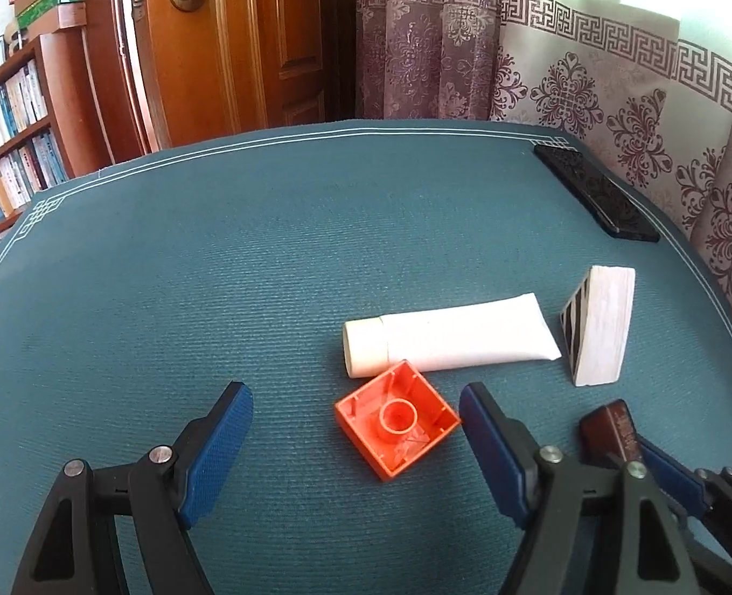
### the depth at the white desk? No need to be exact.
This image doesn't seem to have a white desk in it.

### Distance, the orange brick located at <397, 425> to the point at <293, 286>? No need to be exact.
The distance is about 9 centimetres.

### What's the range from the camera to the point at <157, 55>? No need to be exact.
It's roughly 26 centimetres from the lens.

